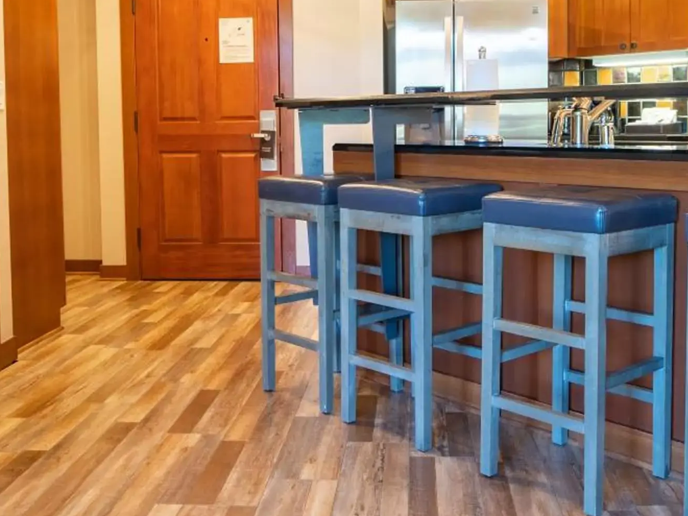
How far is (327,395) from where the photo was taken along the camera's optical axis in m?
2.66

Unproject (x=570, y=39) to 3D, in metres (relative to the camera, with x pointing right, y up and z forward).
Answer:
(1.51, 1.45, 4.94)

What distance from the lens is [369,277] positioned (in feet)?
10.1

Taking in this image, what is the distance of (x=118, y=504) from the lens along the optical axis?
80.8 inches

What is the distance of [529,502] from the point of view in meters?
1.99

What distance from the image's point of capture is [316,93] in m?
4.99

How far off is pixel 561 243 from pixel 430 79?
311 cm

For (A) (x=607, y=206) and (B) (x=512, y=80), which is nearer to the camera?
(A) (x=607, y=206)

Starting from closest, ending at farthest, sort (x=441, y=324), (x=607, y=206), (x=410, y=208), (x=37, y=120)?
1. (x=607, y=206)
2. (x=410, y=208)
3. (x=441, y=324)
4. (x=37, y=120)

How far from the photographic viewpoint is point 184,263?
5195 millimetres

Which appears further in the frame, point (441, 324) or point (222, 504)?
point (441, 324)

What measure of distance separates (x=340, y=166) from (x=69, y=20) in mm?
3089

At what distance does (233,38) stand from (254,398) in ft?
9.55

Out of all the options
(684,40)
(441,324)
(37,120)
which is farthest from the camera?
(684,40)

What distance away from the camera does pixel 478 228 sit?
2510 millimetres

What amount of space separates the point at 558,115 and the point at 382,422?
179cm

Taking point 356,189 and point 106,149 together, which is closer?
point 356,189

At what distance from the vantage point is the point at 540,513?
193cm

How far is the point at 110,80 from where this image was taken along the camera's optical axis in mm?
5118

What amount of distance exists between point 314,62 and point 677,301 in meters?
3.37

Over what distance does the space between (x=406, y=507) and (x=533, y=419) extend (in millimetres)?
449

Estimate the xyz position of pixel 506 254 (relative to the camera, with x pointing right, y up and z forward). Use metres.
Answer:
(0.53, 0.02, 2.50)

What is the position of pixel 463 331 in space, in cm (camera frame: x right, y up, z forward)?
(37, -22, 242)
